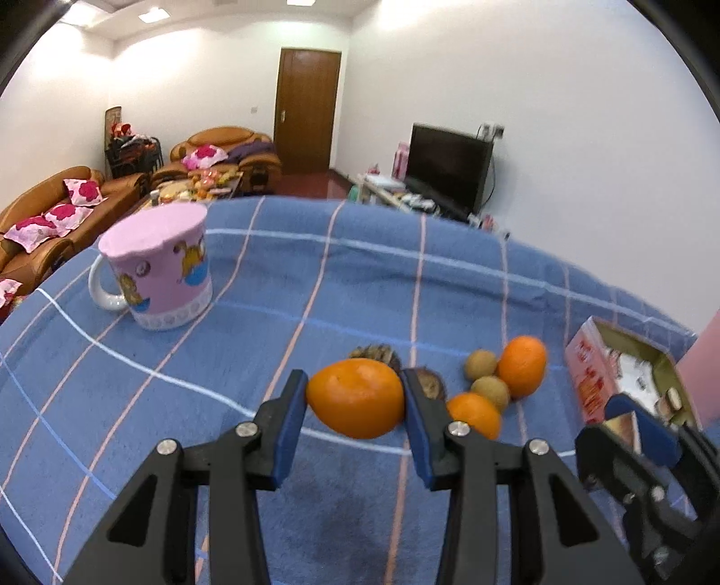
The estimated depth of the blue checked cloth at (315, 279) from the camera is 25.3 centimeters.
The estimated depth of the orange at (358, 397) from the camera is 9.8 centimeters.
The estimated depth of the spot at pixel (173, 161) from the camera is 262.4 centimeters.
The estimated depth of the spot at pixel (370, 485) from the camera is 12.6 centimeters.
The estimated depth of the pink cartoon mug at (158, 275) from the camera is 16.4 centimeters.
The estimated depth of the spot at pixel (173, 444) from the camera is 6.4 centimeters.
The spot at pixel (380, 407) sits 9.8 centimeters from the camera.
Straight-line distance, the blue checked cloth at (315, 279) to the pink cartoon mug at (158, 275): 14.0 centimeters.
